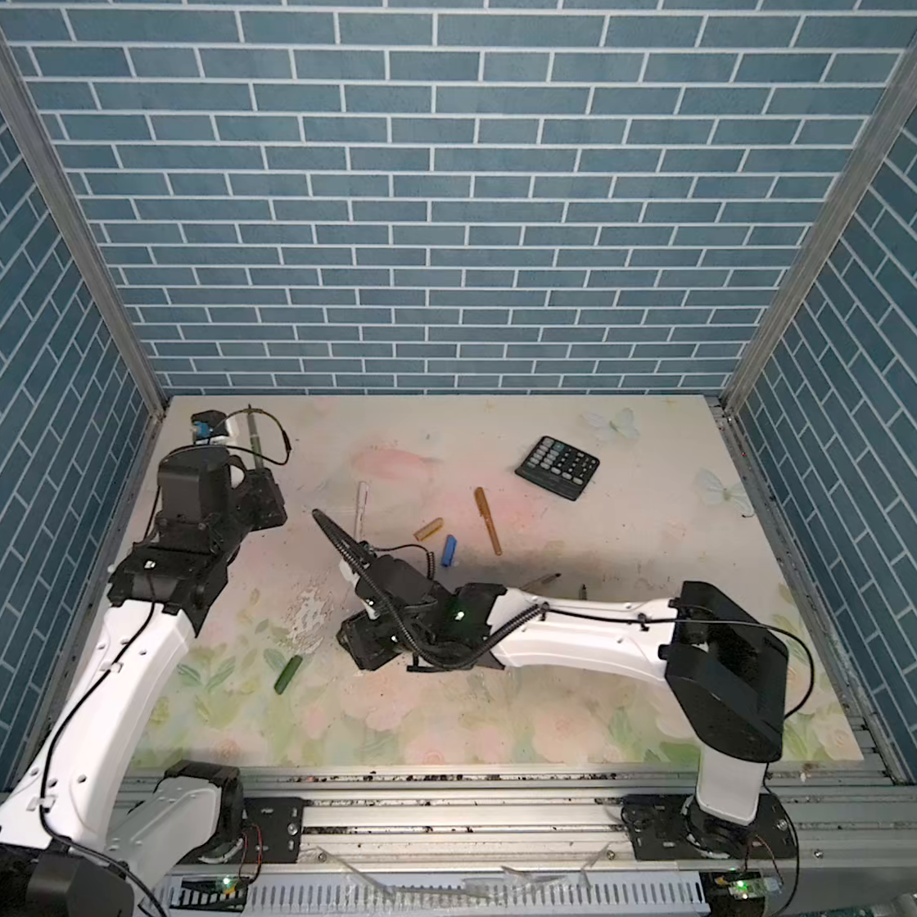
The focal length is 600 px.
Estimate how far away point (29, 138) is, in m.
0.845
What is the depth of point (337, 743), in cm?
82.4
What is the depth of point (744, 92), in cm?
83.2
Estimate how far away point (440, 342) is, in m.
1.164
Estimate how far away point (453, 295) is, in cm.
107.7
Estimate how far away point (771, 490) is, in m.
1.158
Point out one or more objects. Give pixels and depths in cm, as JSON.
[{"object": "green pen cap", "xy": [282, 679], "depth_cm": 87.1}, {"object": "aluminium base rail", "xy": [311, 848], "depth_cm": 74.0}, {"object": "black calculator", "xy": [563, 468], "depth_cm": 110.0}]
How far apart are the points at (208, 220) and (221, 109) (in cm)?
18.0
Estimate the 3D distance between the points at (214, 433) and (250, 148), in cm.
48.4
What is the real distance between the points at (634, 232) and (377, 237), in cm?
42.3
